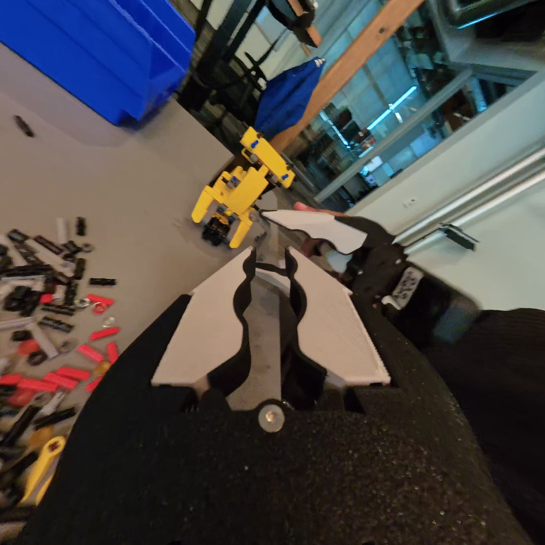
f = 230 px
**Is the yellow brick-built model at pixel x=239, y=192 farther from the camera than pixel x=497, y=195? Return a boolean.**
false

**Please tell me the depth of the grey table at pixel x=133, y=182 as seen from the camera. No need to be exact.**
~25 centimetres

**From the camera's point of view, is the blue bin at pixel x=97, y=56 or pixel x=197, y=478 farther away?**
the blue bin at pixel x=97, y=56

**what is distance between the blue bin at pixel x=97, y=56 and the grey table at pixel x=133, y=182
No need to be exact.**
~12 centimetres

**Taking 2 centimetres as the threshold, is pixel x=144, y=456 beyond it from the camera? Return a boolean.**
true

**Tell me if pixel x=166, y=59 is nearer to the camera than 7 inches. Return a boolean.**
false

